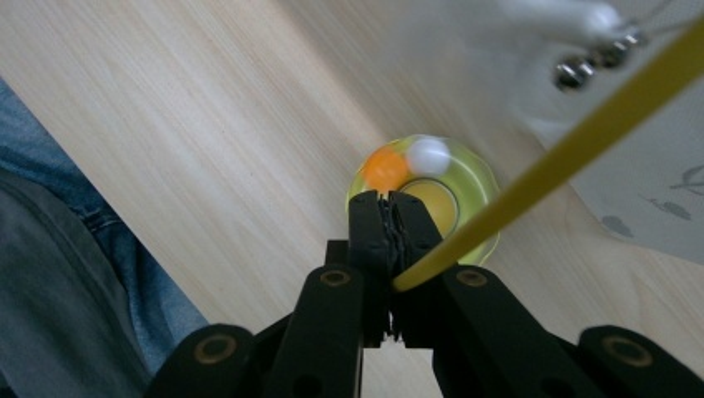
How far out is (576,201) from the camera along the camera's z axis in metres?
0.244

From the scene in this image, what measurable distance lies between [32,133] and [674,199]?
16.75 inches

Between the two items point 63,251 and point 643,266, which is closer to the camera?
point 643,266

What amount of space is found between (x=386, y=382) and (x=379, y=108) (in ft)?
0.640

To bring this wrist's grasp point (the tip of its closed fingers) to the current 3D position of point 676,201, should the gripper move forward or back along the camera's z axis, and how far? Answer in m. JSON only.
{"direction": "forward", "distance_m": 0.047}

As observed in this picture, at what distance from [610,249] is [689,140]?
0.139 m

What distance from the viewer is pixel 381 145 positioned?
0.807 ft

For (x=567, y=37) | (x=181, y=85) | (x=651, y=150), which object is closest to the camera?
(x=651, y=150)

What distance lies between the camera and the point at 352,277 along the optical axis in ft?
0.246

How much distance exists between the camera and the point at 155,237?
25.9 cm

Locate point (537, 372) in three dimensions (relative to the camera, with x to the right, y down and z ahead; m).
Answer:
(0.026, 0.024, 0.050)

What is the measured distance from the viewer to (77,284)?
0.880 ft

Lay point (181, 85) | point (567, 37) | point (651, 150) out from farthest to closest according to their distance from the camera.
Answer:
point (181, 85) > point (567, 37) > point (651, 150)

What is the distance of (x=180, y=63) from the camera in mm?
248

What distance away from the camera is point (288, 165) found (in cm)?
25.0

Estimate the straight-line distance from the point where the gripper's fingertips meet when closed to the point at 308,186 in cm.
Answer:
14.5

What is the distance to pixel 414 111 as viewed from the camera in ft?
0.797

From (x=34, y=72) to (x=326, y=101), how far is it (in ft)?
0.683

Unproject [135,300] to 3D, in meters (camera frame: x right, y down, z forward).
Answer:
(-0.179, 0.085, 0.297)

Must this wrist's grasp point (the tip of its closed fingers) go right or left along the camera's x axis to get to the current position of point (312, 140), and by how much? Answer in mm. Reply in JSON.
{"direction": "left", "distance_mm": 35}

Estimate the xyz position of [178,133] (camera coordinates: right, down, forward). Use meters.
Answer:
(-0.121, -0.046, 0.252)

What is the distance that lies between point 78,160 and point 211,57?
0.401 feet

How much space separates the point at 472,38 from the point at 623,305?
211 mm

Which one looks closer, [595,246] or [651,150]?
[651,150]

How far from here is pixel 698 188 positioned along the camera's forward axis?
14.3 centimetres

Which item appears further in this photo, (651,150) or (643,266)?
(643,266)

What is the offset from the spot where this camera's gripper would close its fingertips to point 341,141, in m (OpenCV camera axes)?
(-0.016, -0.045, 0.135)
